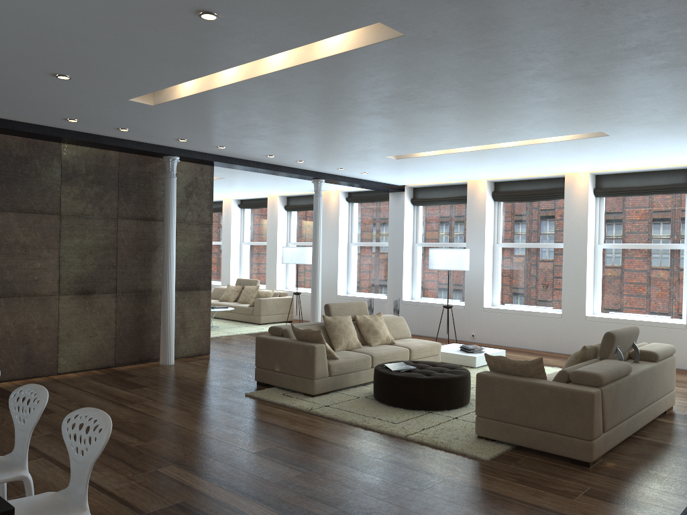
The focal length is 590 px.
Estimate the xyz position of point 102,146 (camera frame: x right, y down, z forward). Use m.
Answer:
(-3.06, -1.41, 7.56)

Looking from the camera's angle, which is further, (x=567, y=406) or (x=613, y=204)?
(x=613, y=204)

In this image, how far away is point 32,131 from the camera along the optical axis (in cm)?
675

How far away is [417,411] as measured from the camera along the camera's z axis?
6015 mm

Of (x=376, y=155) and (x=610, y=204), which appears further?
(x=610, y=204)

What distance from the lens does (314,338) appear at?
663 cm

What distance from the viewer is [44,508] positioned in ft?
8.67

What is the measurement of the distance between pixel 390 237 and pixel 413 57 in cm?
822

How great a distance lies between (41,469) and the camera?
14.0 ft

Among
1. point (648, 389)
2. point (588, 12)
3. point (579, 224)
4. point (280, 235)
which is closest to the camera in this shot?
point (588, 12)

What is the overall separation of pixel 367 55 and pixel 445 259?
6216mm

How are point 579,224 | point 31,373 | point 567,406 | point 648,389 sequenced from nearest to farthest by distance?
point 567,406
point 648,389
point 31,373
point 579,224

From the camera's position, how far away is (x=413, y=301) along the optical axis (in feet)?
39.2

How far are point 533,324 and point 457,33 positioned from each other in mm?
7464

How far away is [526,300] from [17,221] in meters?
8.12

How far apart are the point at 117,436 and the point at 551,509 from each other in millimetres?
3482

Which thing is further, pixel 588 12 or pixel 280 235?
pixel 280 235

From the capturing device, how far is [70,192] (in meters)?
7.51

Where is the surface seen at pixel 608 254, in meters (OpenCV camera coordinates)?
(4.35, -0.05, 9.78)

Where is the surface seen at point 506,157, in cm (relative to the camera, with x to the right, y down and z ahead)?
(229, -140, 837)

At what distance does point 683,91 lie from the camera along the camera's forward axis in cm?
491

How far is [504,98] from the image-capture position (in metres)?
5.23

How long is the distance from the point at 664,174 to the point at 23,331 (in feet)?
30.4
